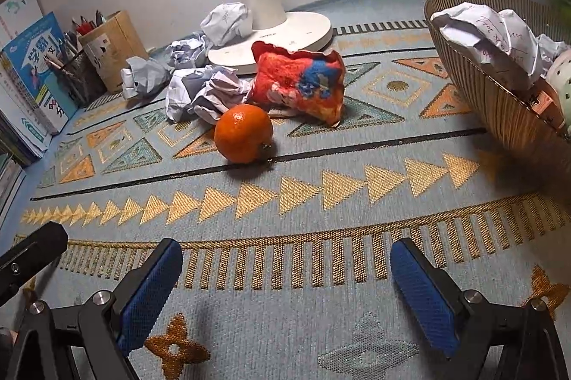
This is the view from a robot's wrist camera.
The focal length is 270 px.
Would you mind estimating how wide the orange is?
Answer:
4 cm
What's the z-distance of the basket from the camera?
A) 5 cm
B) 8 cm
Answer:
B
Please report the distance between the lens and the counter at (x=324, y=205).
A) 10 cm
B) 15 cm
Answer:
B
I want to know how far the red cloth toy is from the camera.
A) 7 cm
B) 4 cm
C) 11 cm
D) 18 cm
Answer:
D
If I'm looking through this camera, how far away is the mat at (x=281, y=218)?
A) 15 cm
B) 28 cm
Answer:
A
